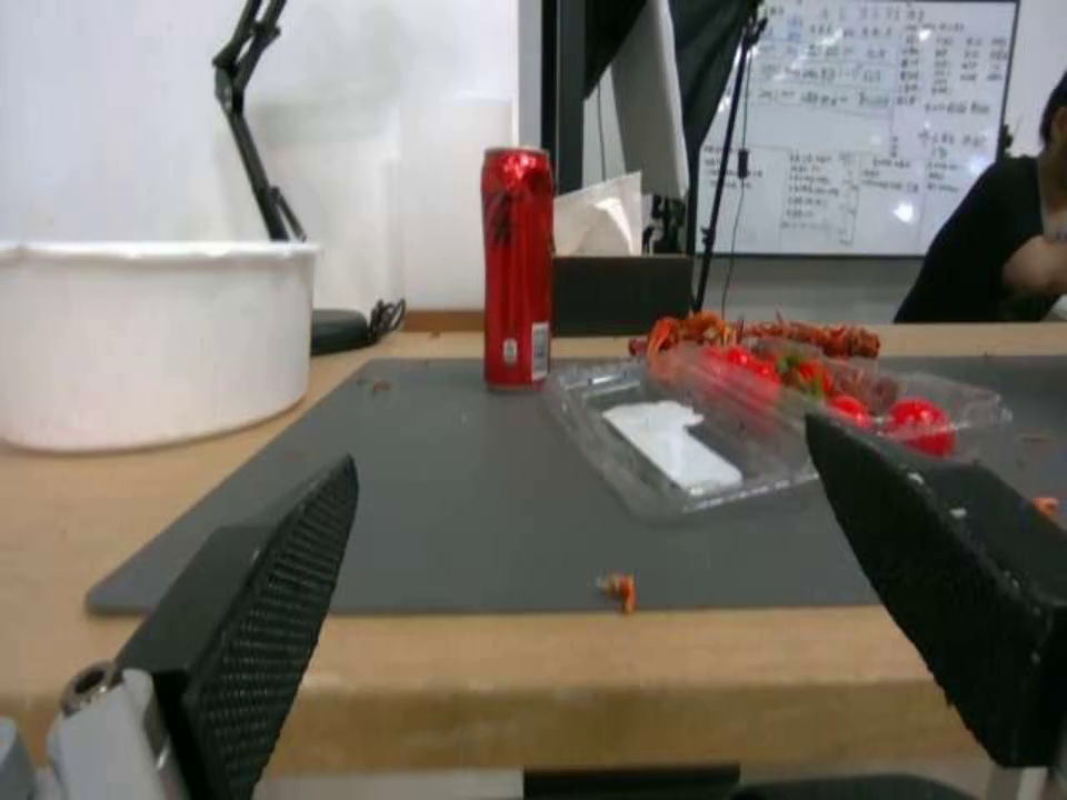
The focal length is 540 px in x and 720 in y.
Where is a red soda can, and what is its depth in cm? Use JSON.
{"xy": [517, 173], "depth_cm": 40.3}
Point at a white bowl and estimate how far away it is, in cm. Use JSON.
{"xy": [139, 342], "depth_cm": 31.0}
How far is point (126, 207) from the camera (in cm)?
74.8
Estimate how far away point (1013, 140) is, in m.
2.461
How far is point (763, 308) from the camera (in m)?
2.736
